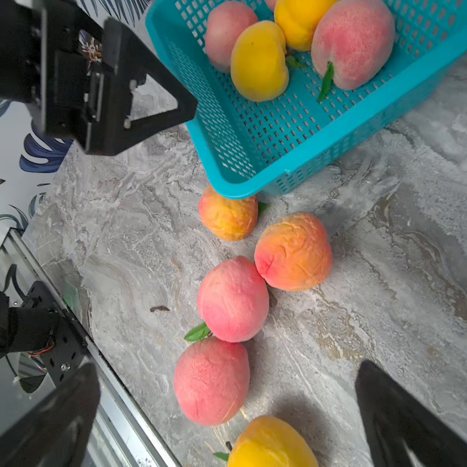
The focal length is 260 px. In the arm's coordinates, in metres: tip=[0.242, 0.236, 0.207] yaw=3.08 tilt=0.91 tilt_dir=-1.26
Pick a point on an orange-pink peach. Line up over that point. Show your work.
Orange-pink peach: pixel (354, 33)
Spot straight below the gripper: (315, 352)
Error right in the picture ~ 0.078 m
Error up in the picture ~ 0.267 m
Picture right, in the arm's axes = (cos(yaw), sin(yaw)) = (cos(3.08), sin(3.08)) = (-0.998, 0.062)
Picture up, in the arm's axes = (-sin(yaw), cos(yaw)) = (-0.062, -0.998)
Move = error right * picture right + error up * picture up = 0.078 * (-0.998, 0.062) + 0.267 * (-0.062, -0.998) = (-0.094, -0.262) m
New position = tip + move = (0.242, 0.236) + (-0.094, -0.262) = (0.148, -0.026) m
Length of the move = sqrt((-0.094)**2 + (-0.262)**2) = 0.278 m
Lined up already (within 0.02 m)? 0.278 >= 0.02, so no
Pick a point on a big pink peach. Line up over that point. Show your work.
Big pink peach: pixel (232, 295)
Spot straight below the gripper: (315, 352)
Error right in the picture ~ -0.058 m
Error up in the picture ~ 0.046 m
Picture right, in the arm's axes = (cos(yaw), sin(yaw)) = (cos(3.08), sin(3.08)) = (-0.998, 0.062)
Picture up, in the arm's axes = (-sin(yaw), cos(yaw)) = (-0.062, -0.998)
Move = error right * picture right + error up * picture up = -0.058 * (-0.998, 0.062) + 0.046 * (-0.062, -0.998) = (0.055, -0.050) m
New position = tip + move = (0.242, 0.236) + (0.055, -0.050) = (0.297, 0.186) m
Length of the move = sqrt(0.055**2 + (-0.050)**2) = 0.074 m
Lined up already (within 0.02 m)? 0.074 >= 0.02, so no
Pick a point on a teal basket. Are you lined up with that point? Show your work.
Teal basket: pixel (263, 144)
Spot straight below the gripper: (315, 352)
Error right in the picture ~ -0.041 m
Error up in the picture ~ 0.238 m
Picture right, in the arm's axes = (cos(yaw), sin(yaw)) = (cos(3.08), sin(3.08)) = (-0.998, 0.062)
Picture up, in the arm's axes = (-sin(yaw), cos(yaw)) = (-0.062, -0.998)
Move = error right * picture right + error up * picture up = -0.041 * (-0.998, 0.062) + 0.238 * (-0.062, -0.998) = (0.026, -0.240) m
New position = tip + move = (0.242, 0.236) + (0.026, -0.240) = (0.268, -0.004) m
Length of the move = sqrt(0.026**2 + (-0.240)**2) = 0.241 m
Lined up (within 0.02 m)? 0.241 >= 0.02, so no
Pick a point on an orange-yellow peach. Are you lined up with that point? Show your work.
Orange-yellow peach: pixel (292, 250)
Spot straight below the gripper: (315, 352)
Error right in the picture ~ -0.001 m
Error up in the picture ~ 0.080 m
Picture right, in the arm's axes = (cos(yaw), sin(yaw)) = (cos(3.08), sin(3.08)) = (-0.998, 0.062)
Picture up, in the arm's axes = (-sin(yaw), cos(yaw)) = (-0.062, -0.998)
Move = error right * picture right + error up * picture up = -0.001 * (-0.998, 0.062) + 0.080 * (-0.062, -0.998) = (-0.004, -0.080) m
New position = tip + move = (0.242, 0.236) + (-0.004, -0.080) = (0.238, 0.156) m
Length of the move = sqrt((-0.004)**2 + (-0.080)**2) = 0.080 m
Lined up (within 0.02 m)? 0.080 >= 0.02, so no
